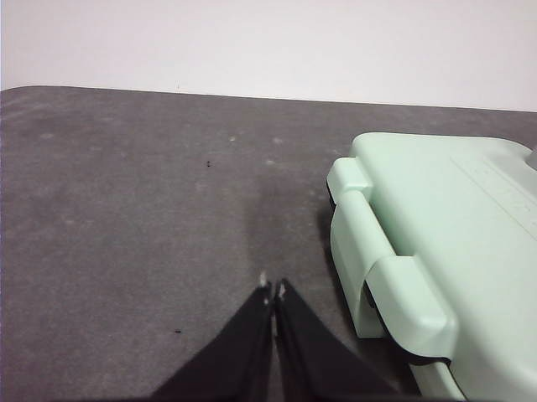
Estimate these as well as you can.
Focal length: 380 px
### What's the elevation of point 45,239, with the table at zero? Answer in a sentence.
It's 0.000m up.

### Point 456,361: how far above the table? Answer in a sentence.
Its height is 0.066m.

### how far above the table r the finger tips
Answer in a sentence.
I'd estimate 0.120m.

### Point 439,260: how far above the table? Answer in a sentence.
It's 0.086m up.

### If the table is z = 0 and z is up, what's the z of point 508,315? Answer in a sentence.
Its height is 0.089m.

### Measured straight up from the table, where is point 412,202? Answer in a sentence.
It's 0.087m up.

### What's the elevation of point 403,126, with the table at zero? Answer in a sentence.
It's 0.000m up.

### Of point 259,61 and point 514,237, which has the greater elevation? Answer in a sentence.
Point 514,237 is higher.

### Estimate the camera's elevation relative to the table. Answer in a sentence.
The camera is at 0.210m.

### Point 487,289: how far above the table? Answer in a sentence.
It's 0.089m up.

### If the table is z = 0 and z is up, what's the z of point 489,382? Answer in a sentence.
Its height is 0.075m.

